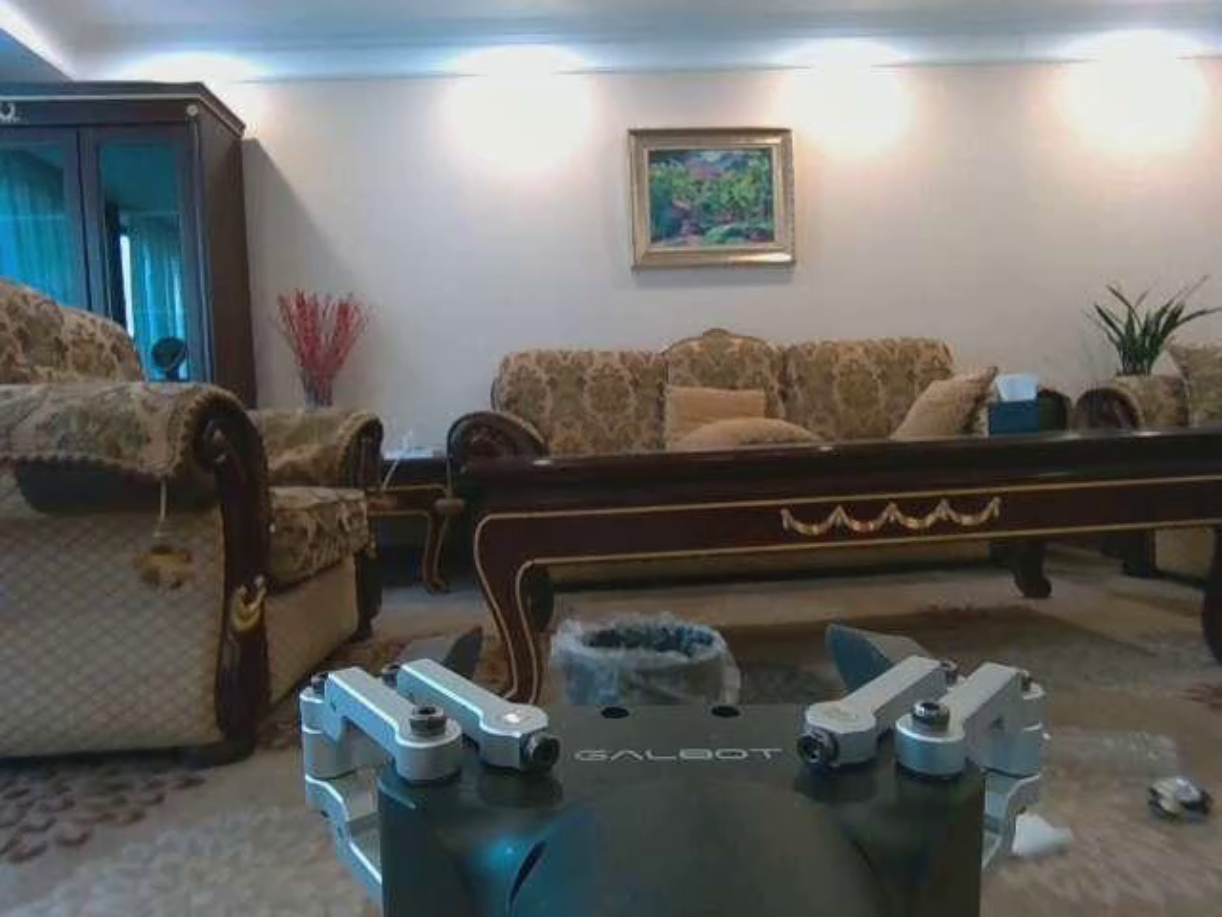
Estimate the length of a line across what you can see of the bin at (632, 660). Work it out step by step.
Actual size: about 24.1 cm
Edge pixels: (552, 665), (732, 656)
Size in pixels = sqrt((732 - 552)^2 + (665 - 656)^2) = 180 px
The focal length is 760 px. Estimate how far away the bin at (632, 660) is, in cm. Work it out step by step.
Depth = focal length * actual size / size in pixels = 760 * 24.1 / 180 = 101.8 cm
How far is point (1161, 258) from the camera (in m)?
3.86
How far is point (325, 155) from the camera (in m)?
3.59
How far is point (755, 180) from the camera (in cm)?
370.4
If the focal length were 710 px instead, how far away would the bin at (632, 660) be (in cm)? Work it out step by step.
Depth = focal length * actual size / size in pixels = 710 * 24.1 / 180 = 95.1 cm
